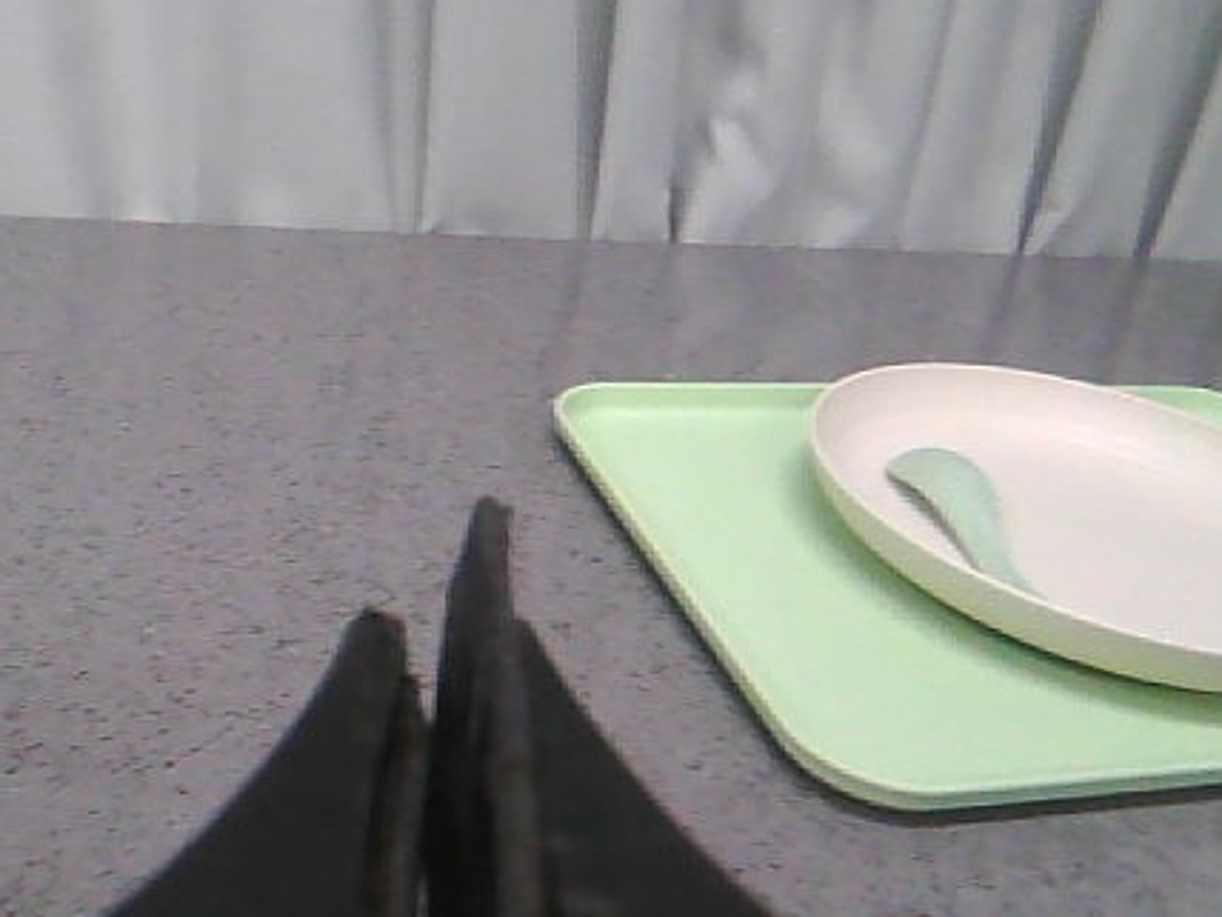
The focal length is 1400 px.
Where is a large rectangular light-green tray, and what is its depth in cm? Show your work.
Location: (915, 707)
Edge pixels: (569, 447), (1191, 784)
Size in pixels = √((1191 - 569)² + (784 - 447)²) = 707 px
Real size ≈ 24.3 cm
Distance = focal length · real size / size in pixels = 1400 · 24.3 / 707 = 48.1 cm
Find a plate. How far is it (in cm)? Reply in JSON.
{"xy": [1192, 561], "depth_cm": 55.7}
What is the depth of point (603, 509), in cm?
53.9
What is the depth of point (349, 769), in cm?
8.7
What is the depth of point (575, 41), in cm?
79.3
